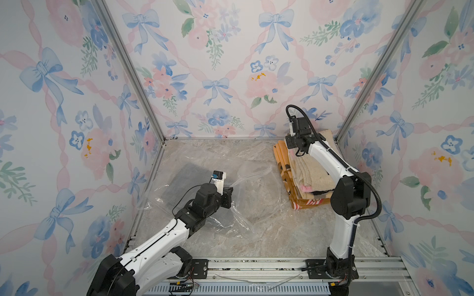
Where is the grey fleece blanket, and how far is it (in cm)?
(183, 177), 98.9 cm
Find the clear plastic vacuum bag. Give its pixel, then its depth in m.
(257, 190), 0.995 m
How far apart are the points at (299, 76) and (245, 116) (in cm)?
37.3
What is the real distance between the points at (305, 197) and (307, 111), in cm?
53.8
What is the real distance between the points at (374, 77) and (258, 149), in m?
0.70
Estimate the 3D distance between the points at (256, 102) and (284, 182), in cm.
48.2
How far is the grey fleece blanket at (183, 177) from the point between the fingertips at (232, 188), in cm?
32.2
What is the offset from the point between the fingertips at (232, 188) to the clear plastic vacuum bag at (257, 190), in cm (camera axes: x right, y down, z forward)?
12.6, 4.0, 18.2
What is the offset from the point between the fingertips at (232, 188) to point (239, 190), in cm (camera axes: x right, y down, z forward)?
2.9, 1.8, 5.9
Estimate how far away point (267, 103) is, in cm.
107.8
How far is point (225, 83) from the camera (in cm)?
98.1
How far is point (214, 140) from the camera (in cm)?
122.6
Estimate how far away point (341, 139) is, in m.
1.24
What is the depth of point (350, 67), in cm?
91.4
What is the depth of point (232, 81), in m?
0.97
